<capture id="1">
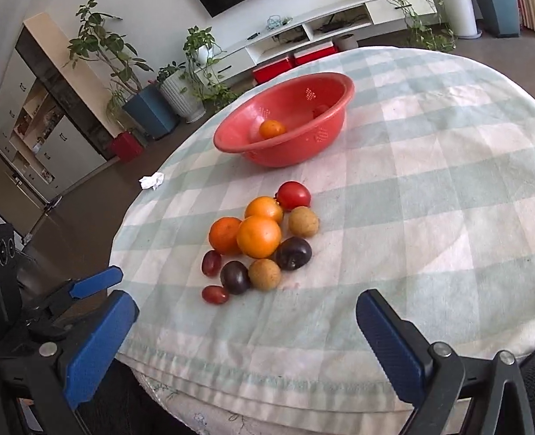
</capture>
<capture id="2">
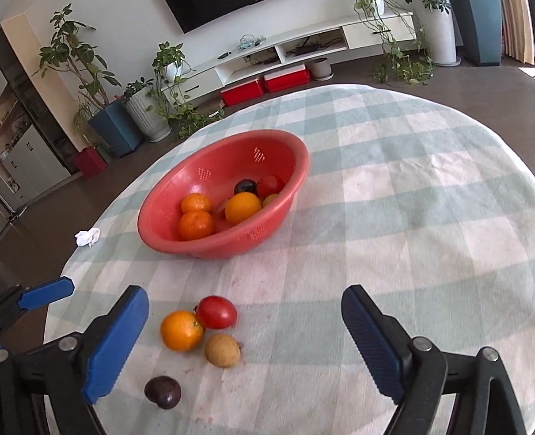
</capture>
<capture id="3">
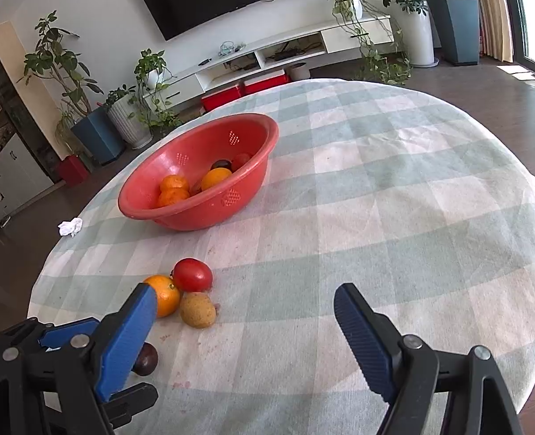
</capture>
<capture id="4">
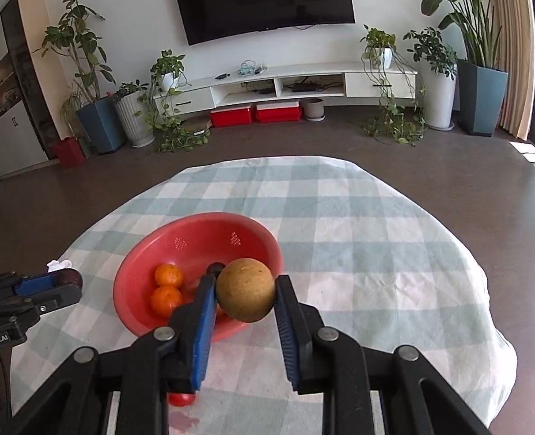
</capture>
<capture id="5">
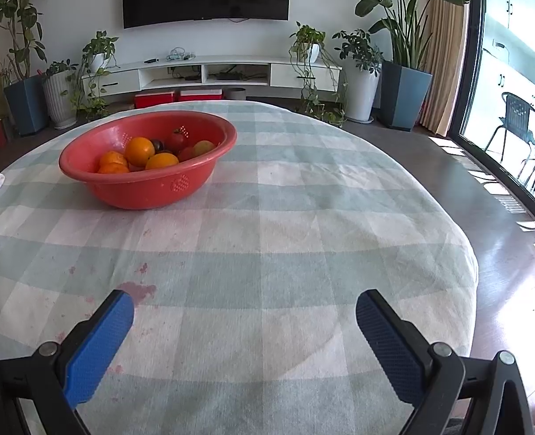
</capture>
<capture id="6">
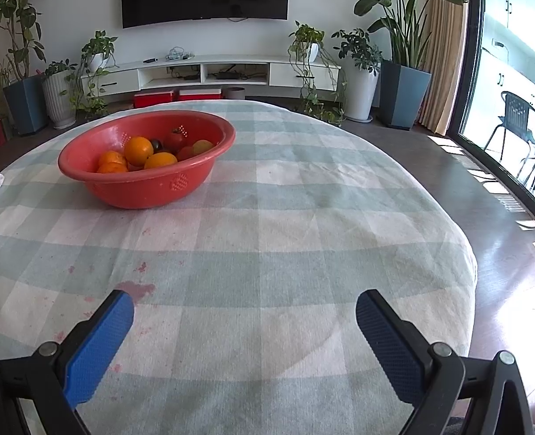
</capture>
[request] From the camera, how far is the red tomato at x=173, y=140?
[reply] 320 mm
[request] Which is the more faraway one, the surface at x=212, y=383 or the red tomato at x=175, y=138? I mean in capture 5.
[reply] the red tomato at x=175, y=138
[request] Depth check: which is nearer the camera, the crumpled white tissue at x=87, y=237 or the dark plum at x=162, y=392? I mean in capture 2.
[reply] the dark plum
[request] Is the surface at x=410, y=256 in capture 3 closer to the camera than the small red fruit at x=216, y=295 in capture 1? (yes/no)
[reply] yes
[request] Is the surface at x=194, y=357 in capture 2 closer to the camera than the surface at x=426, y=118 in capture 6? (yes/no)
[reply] yes
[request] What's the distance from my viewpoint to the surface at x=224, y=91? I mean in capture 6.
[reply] 1989 mm
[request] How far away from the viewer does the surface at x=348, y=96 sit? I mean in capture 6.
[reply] 1900 mm
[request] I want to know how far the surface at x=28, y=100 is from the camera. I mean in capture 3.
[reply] 1896 mm
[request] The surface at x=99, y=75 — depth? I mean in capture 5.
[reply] 1568 mm
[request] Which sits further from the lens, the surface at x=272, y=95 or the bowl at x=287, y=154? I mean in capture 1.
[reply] the surface at x=272, y=95
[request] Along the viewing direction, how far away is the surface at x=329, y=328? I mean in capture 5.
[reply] 168 mm
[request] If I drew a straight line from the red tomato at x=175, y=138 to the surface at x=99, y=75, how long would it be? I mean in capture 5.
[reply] 1957 mm
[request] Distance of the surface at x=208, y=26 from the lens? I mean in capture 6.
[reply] 1762 mm
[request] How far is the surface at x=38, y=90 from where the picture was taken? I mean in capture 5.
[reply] 1553 mm
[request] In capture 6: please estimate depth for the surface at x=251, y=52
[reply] 1956 mm
